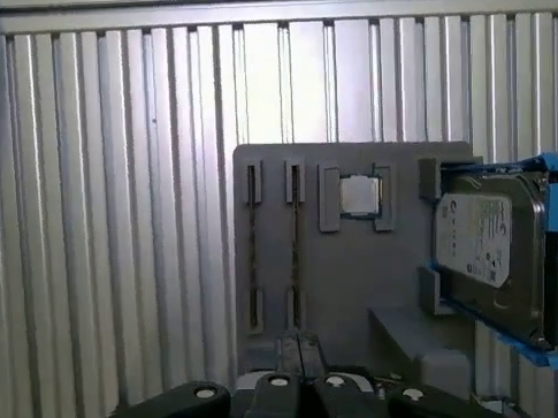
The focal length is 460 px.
How far is the spot at pixel (74, 174) from where the picture was taken?
39.2 centimeters.

Straight-line distance, the small square chip at (358, 196) to the grey fixture at (356, 305)?
9.6 centimeters.

In this picture, how far from the camera is the small square chip at (358, 196)?
38.6 centimeters.

